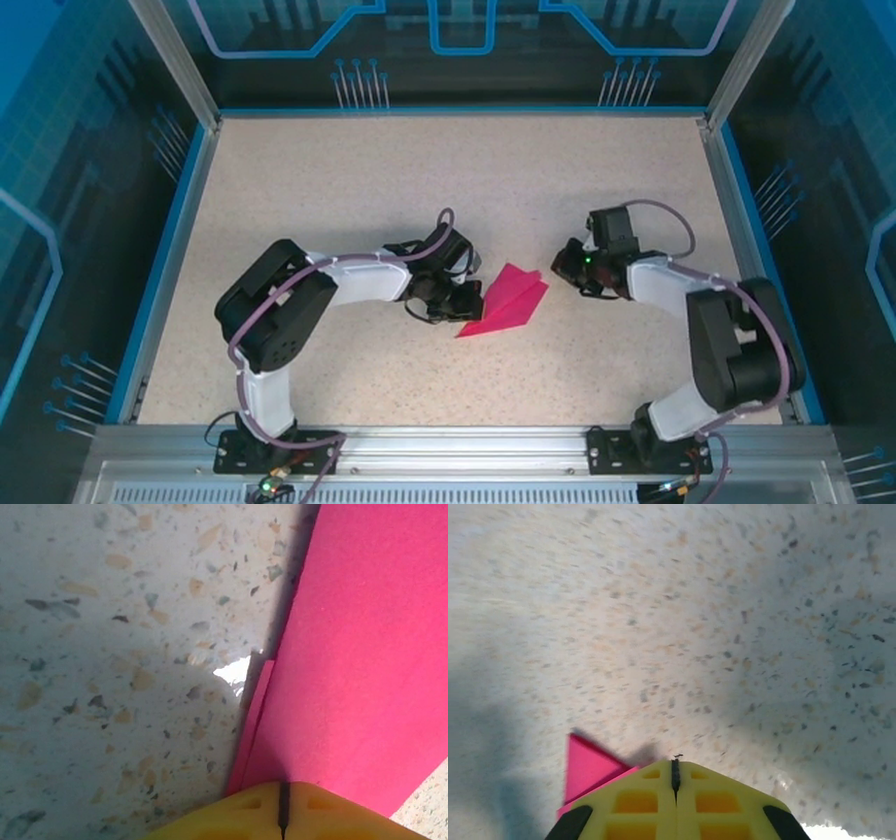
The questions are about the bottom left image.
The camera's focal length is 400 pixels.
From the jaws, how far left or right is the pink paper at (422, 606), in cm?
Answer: 3.4 cm right
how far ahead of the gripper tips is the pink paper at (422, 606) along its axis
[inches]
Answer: 1.0 in
